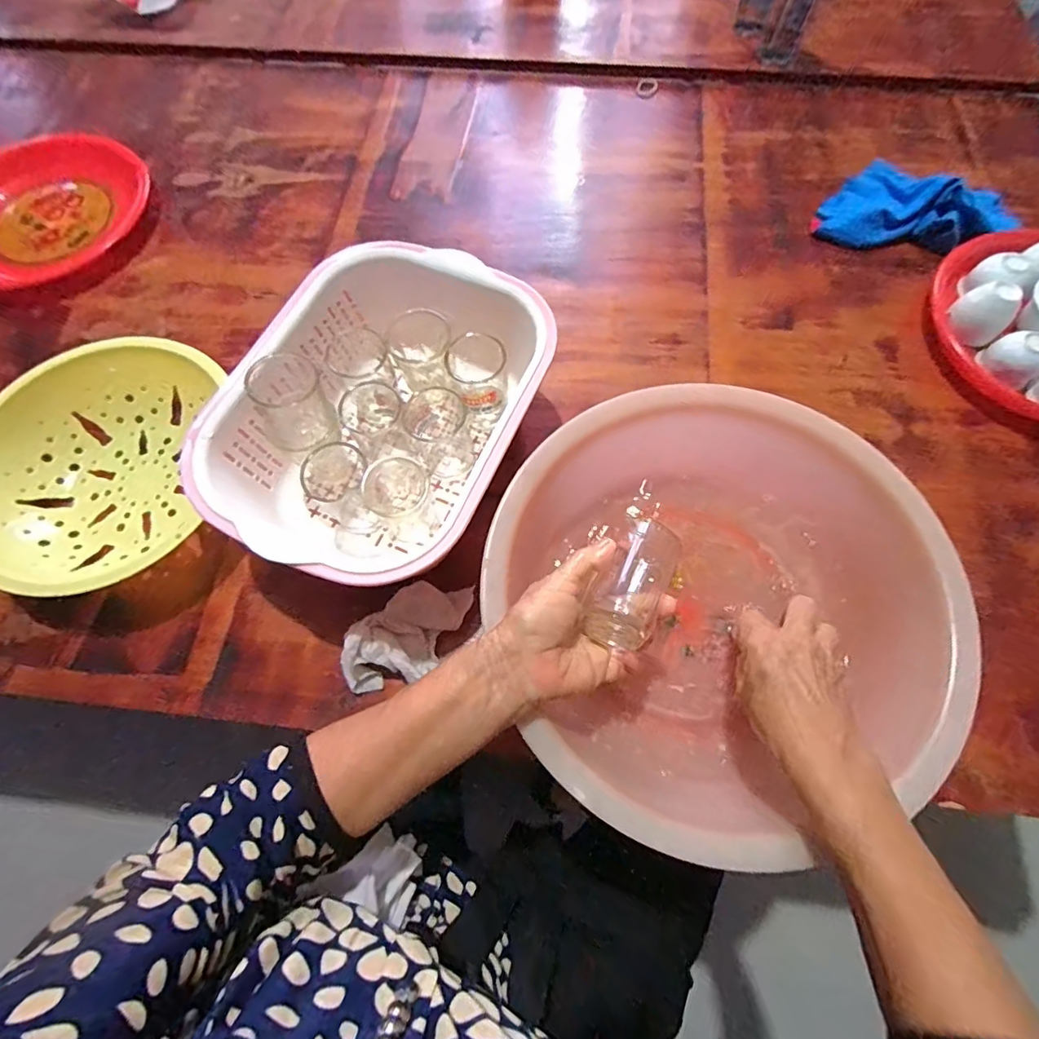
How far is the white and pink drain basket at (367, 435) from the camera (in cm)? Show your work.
Edges: (449, 249), (284, 565)
Real size ≈ 32.8 cm
Size in the image = √((449 − 284)² + (565 − 249)²) = 356 px
Focal length ≈ 500 px
Distance from the camera = focal length × real size / size in the image = 500 × 32.8 / 356 = 46.1 cm
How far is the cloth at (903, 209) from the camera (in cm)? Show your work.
Edges: (815, 211), (1021, 225)
Real size ≈ 24.4 cm
Size in the image = √((1021 − 815)² + (225 − 211)²) = 206 px
Distance from the camera = focal length × real size / size in the image = 500 × 24.4 / 206 = 59.2 cm
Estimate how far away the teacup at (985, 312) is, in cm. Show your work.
Edges: (952, 335), (1021, 289)
Real size ≈ 8.6 cm
Size in the image = √((1021 − 952)² + (335 − 289)²) = 83 px
Distance from the camera = focal length × real size / size in the image = 500 × 8.6 / 83 = 51.8 cm
